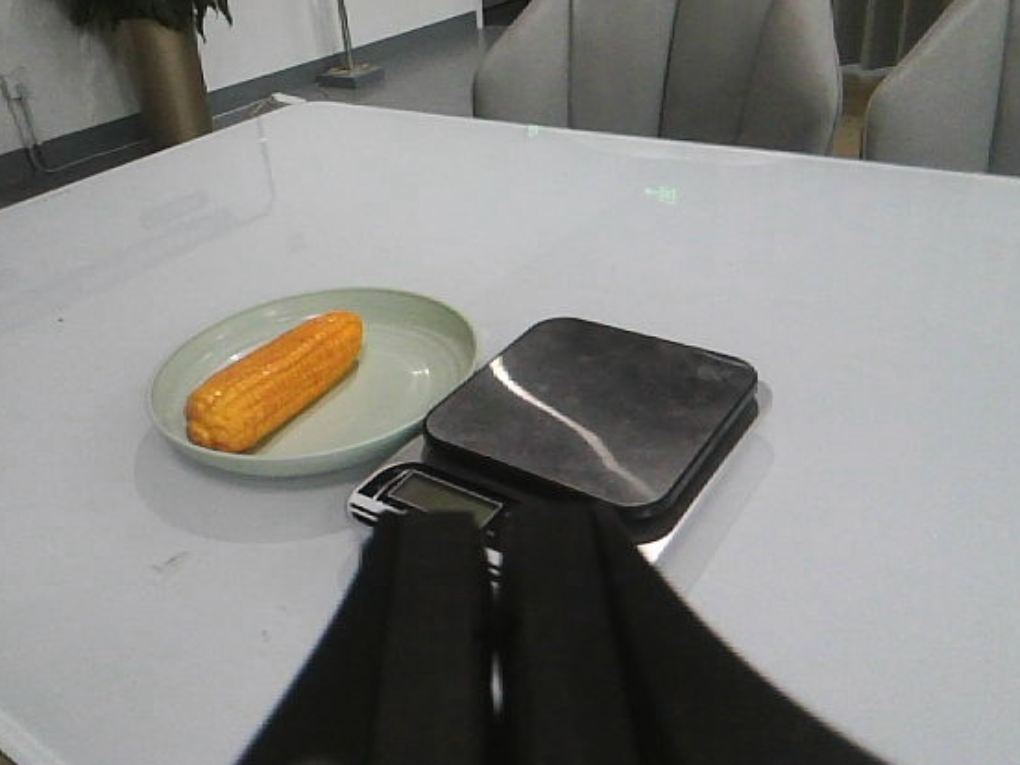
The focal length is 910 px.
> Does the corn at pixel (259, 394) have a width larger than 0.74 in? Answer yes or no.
Yes
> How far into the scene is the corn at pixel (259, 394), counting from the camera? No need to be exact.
About 20 in
